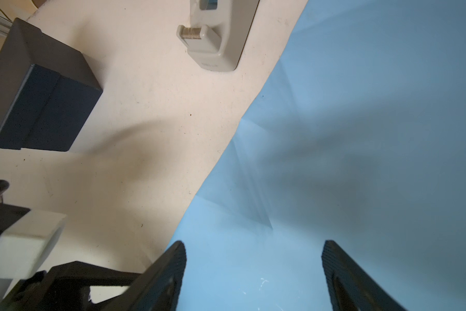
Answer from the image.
Would you say the grey-white tape dispenser @ 215,40 is less than 8.5 cm from the gripper's fingertips? Answer yes or no.
Answer:
No.
Would you say the gift box @ 45,102 is less than 21 cm from the gripper's fingertips? Answer yes or no.
Answer:
No.
Would you say the light blue wrapping paper @ 349,135 is less than 20 cm from the gripper's fingertips? Answer yes or no.
Answer:
Yes.
